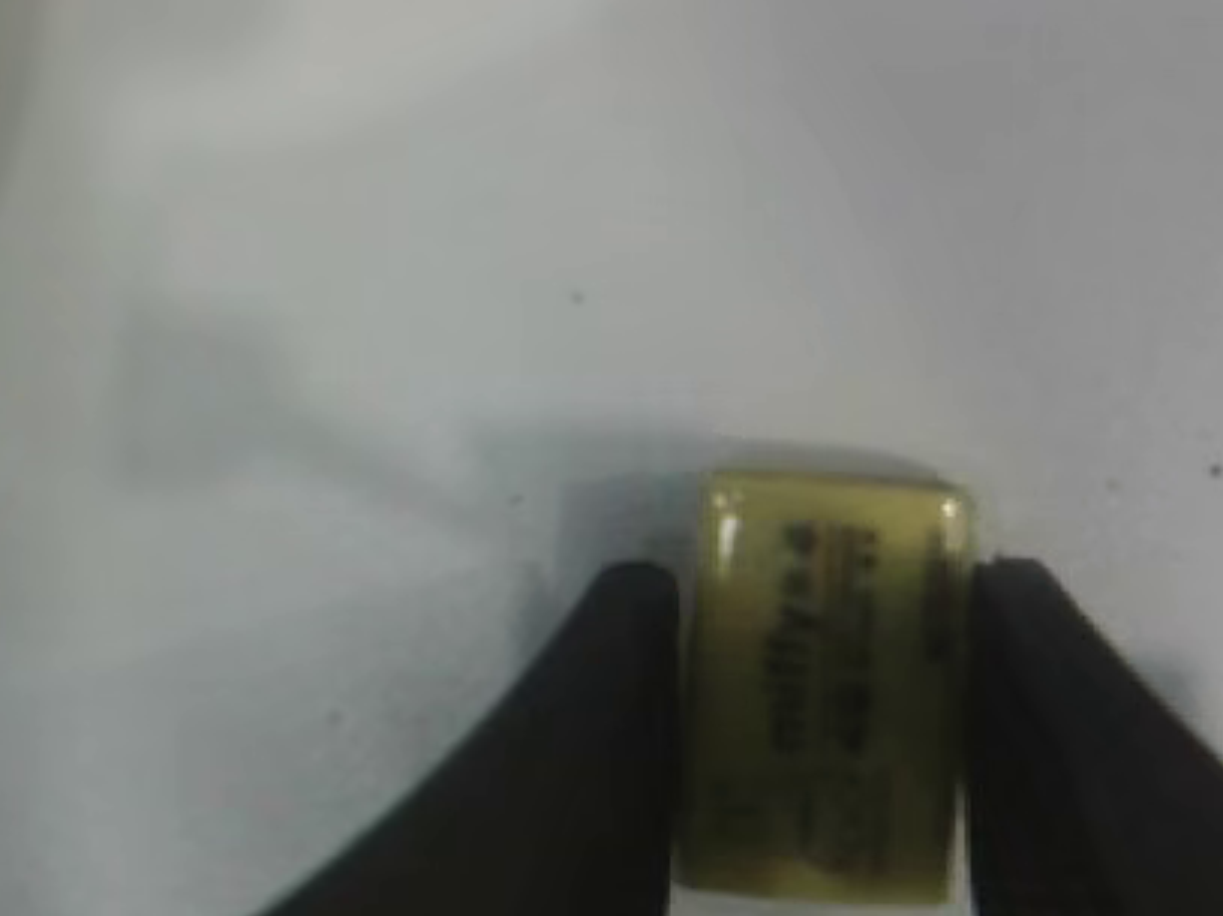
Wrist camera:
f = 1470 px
Operator: Measured side to side, is the yellow eraser larger than 0.9 centimetres? Return a boolean.
Robot: true
Operator: How far away from the viewer does the yellow eraser sit? Write numbers in words.
Robot: eleven centimetres
Operator: From the image, estimate how long the yellow eraser really is. Write numbers in words.
Robot: three centimetres
